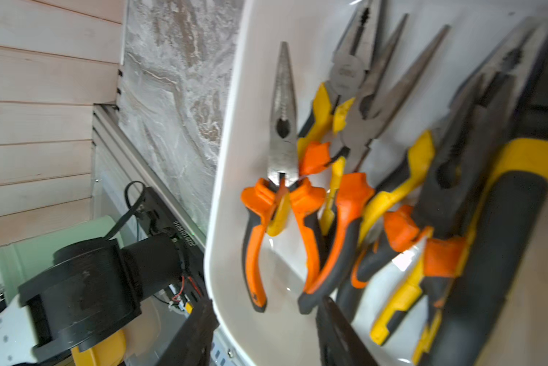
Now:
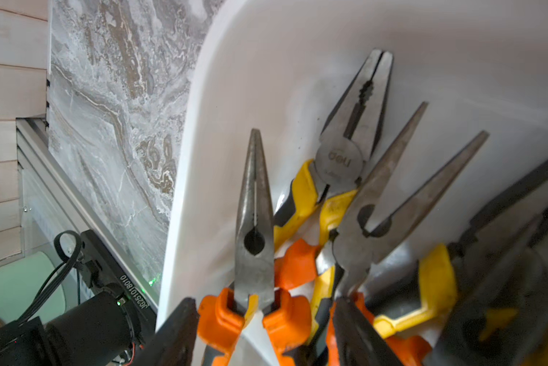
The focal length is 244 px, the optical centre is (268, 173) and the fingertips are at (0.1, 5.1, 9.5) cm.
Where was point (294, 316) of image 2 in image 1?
[312, 192]
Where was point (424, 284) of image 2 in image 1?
[412, 158]
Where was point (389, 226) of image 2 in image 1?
[380, 108]
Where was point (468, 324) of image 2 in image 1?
[439, 169]
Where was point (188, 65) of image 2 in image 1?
[233, 31]
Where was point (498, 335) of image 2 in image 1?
[459, 172]
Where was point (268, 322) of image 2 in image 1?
[293, 196]
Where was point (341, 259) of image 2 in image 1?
[347, 141]
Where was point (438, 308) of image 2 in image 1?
[421, 173]
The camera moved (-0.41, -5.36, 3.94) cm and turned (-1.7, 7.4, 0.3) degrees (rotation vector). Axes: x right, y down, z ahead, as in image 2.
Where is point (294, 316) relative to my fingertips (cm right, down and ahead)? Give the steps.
Match in image 1: (312, 192)
Lens distortion: small
With the camera's turn undone = (312, 192) rotated by (1.7, -7.4, -0.3) degrees = (280, 184)
Parallax in y = 184 − 316 = -132 px
Pixels from centre = 184 − 173 = 11 px
Depth = (focal length × move down − pixels from centre × move ahead) ÷ parallax = (244 × (-5.36) − 11 × 3.94) ÷ (-132) = (-1307.84 − 43.34) ÷ (-132) = -1351.18 ÷ (-132) = 10.2 cm
Right of the camera ≈ 1.1 cm
Down from the camera ≈ 5.6 cm
Offset = (right, down, depth) − fingertips = (1.1, 5.6, 10.2) − (0.1, 5.1, 9.5) = (1.0, 0.5, 0.7) cm
Would closing now pinch that exact spot? yes
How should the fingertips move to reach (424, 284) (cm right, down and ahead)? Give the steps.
Match in image 1: (412, 158)
Lens distortion: small
With the camera's turn undone = (412, 158) rotated by (1.7, -7.4, -0.3) degrees = (372, 151)
Parallax in y = 151 − 284 = -133 px
Pixels from centre = 151 − 173 = -22 px
Depth = (focal length × move down − pixels from centre × move ahead) ÷ parallax = (244 × (-5.36) − (-22) × 3.94) ÷ (-133) = (-1307.84 − (-86.68)) ÷ (-133) = -1221.16 ÷ (-133) = 9.2 cm
Right of the camera ≈ 5.9 cm
Down from the camera ≈ 3.9 cm
Offset = (right, down, depth) − fingertips = (5.9, 3.9, 9.2) − (0.1, 5.1, 9.5) = (5.8, -1.2, -0.3) cm
Would closing now pinch that exact spot? no
